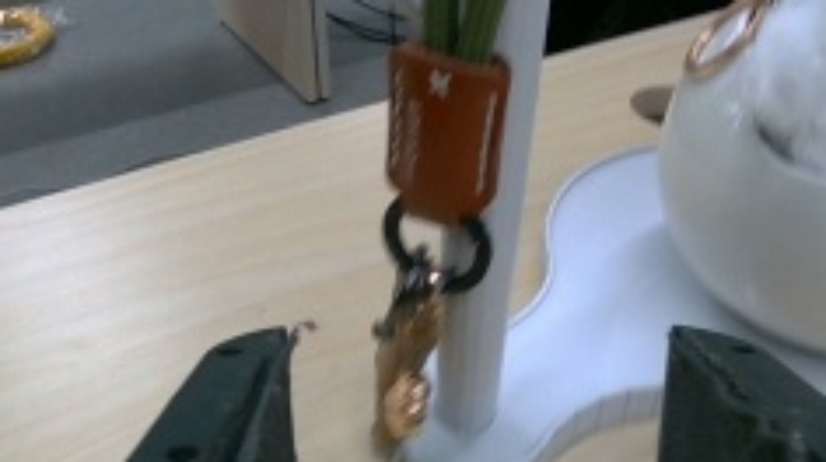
<question>How far is the orange leather tag at pixel x=449, y=92 from where the picture was taken?</question>
<answer>149 mm</answer>
<question>The orange leather tag at pixel x=449, y=92: how wide?</question>
<answer>23 mm</answer>
<question>Whats the length of the orange leather tag at pixel x=449, y=92</question>
<answer>35 mm</answer>
<question>From this vantage point, how far off is the white bowl at pixel x=799, y=246?</question>
<answer>217 mm</answer>
